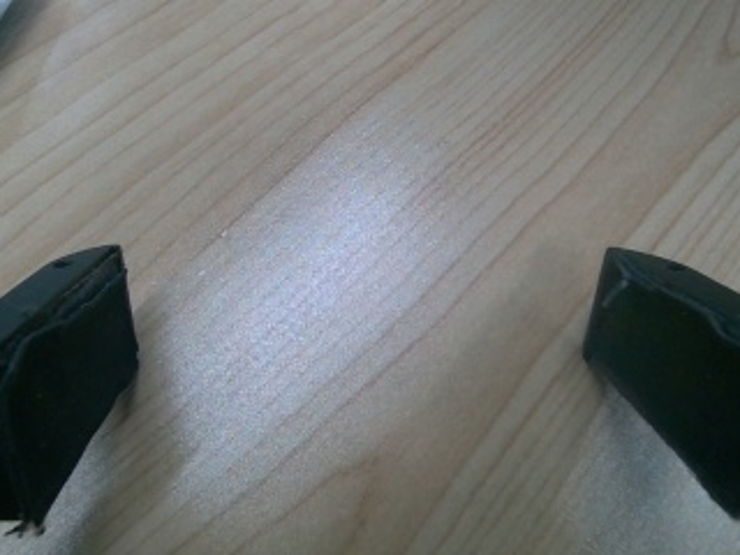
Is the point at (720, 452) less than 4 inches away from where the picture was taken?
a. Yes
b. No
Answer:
a
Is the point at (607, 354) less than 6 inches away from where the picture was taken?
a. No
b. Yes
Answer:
b
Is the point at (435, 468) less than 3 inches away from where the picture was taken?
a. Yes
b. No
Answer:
b
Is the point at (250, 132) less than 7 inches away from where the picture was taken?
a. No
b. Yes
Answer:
b
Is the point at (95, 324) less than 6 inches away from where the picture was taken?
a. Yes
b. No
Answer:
a
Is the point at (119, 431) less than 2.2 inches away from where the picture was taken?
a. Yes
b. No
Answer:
b
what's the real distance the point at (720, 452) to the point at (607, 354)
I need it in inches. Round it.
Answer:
1 inch
